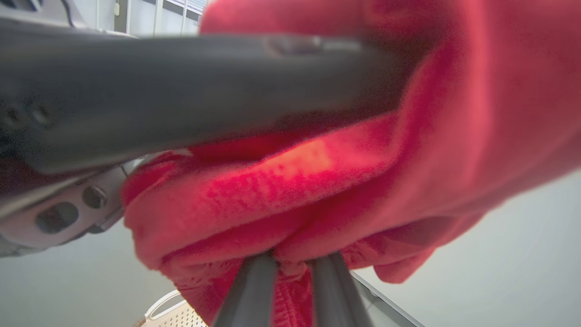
Along the viewing direction, how far away is the spot at (508, 220)? Reply in plain English. The camera is 51.5 cm from the spot at (508, 220).
The spot at (535, 238) — depth? Reply in plain English. About 48.7 cm.
From where the camera is, is the spot at (163, 300) the more distant one compared to the spot at (427, 277)? (Y/N) N
What's the distance from my viewpoint to the spot at (73, 257)? Reply in plain English. 57.3 cm or so.
Please verify whether the lens is less than 84 cm from the spot at (70, 266). (Y/N) Y
camera to the spot at (122, 259) distance pls
Reply in plain English. That's 62.8 cm.
Report the point-to-point distance between the spot at (535, 238) and the spot at (163, 300). Reply in plain English. Around 84.8 cm, point to point.
